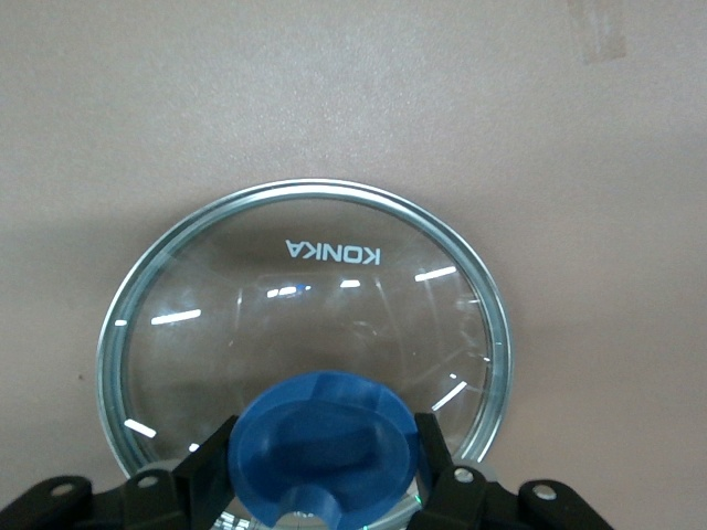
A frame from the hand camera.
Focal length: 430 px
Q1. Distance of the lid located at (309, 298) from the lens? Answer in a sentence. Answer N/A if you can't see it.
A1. Measured from the camera, the lid located at (309, 298) is 17.9 centimetres away.

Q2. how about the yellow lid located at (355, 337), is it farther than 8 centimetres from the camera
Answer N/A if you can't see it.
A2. N/A

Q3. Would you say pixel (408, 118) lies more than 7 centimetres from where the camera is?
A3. yes

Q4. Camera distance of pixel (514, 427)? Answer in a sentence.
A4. Looking through the camera, pixel (514, 427) is about 20.5 centimetres away.

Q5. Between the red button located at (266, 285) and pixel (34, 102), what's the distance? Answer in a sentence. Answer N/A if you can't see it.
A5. N/A

